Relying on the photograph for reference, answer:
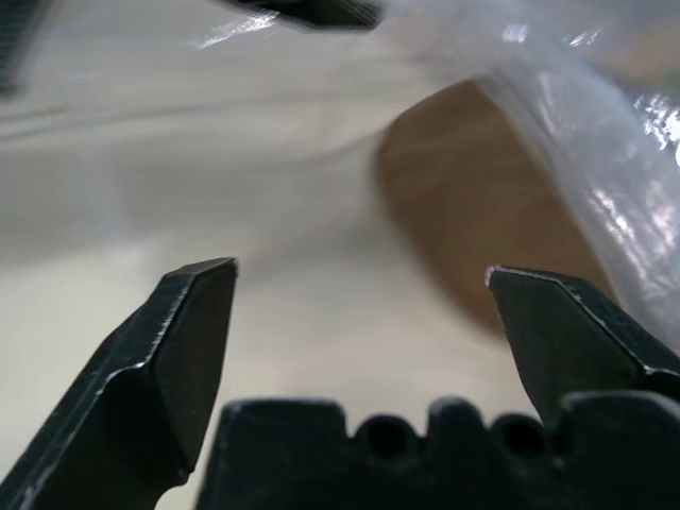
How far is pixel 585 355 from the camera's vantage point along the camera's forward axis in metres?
0.068

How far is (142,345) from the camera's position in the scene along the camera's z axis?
0.061 m

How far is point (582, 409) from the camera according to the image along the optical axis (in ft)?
0.175

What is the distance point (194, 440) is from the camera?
0.070 metres

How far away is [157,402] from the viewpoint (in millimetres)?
60

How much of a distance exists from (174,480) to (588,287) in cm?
7.7

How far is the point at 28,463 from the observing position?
0.051 meters

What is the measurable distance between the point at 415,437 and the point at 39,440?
49 mm

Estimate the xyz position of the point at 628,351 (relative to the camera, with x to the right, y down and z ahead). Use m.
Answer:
(0.043, 0.014, 0.060)

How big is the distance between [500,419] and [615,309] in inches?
1.15

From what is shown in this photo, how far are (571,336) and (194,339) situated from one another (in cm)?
6.4

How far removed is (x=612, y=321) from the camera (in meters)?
0.066

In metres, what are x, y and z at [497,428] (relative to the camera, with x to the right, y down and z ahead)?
(0.022, 0.024, 0.057)

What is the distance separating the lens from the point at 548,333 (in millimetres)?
78

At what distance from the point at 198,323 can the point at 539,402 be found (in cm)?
6.6

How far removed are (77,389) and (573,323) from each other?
3.02 inches

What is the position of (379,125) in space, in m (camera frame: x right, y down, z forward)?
(0.029, -0.082, 0.266)

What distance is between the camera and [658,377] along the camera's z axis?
0.188 feet
